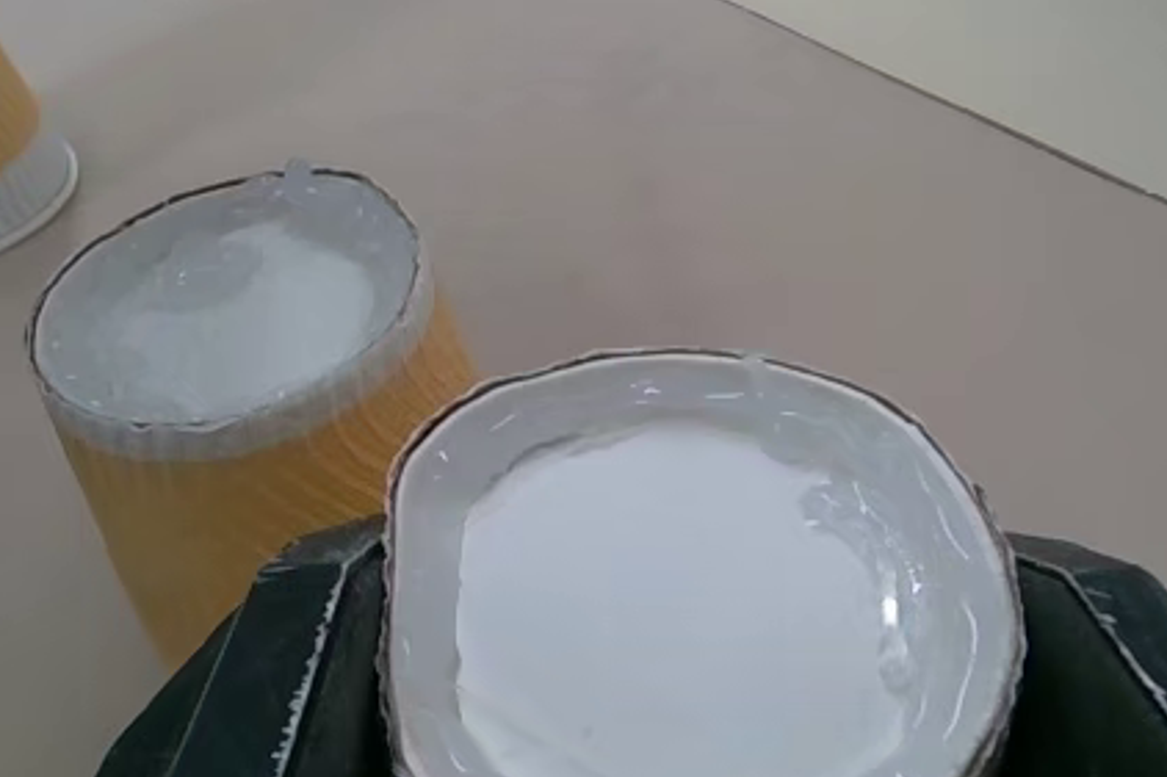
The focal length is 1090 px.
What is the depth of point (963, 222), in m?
0.277
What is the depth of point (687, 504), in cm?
9.3
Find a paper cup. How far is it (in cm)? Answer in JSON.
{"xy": [239, 358], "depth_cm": 14.0}
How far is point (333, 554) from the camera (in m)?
0.087
